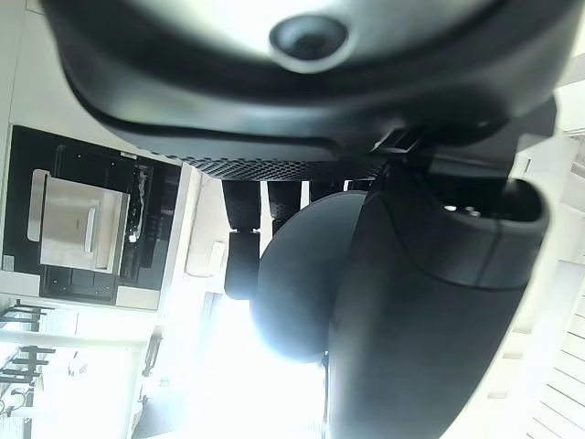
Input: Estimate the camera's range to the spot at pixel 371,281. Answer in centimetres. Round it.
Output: Its depth is about 7cm.
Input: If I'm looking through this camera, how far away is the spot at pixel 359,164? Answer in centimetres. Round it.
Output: Somewhere near 9cm.
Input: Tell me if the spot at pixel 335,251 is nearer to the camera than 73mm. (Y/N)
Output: N
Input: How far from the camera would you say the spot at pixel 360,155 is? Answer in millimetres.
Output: That's 72mm.
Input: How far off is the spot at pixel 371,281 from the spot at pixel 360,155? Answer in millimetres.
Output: They're about 32mm apart.
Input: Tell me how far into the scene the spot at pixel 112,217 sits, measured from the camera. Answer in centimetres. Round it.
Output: Depth: 92cm.
